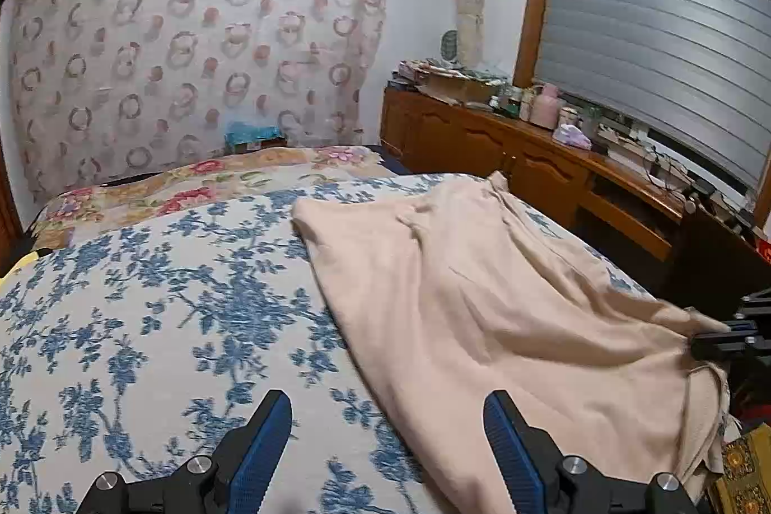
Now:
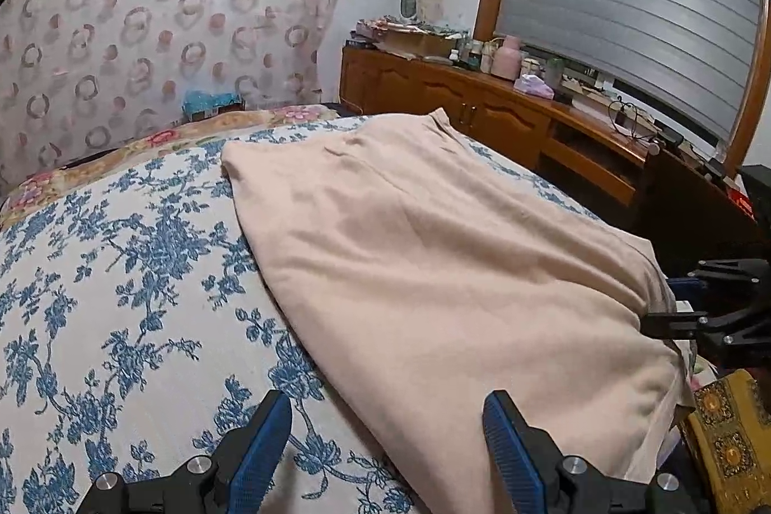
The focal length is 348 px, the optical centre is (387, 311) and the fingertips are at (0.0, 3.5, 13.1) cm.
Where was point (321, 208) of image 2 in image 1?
[399, 282]
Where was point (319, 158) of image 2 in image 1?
[389, 224]
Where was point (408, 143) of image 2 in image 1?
[471, 212]
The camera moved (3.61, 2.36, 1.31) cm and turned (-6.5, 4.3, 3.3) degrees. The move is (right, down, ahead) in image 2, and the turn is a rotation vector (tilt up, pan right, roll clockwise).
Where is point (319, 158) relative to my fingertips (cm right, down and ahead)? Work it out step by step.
Match in image 1: (389, 224)
Lens distortion: too large to triangulate
Depth ≈ 27.4 cm
Right of the camera ≈ -5.9 cm
Down from the camera ≈ -13.1 cm
From the fingertips = (right, down, depth) - fingertips = (-5.9, -13.1, 27.4) - (0.0, 3.5, 13.1) = (-5.9, -16.6, 14.3) cm
Is that point where the fingertips would close? no
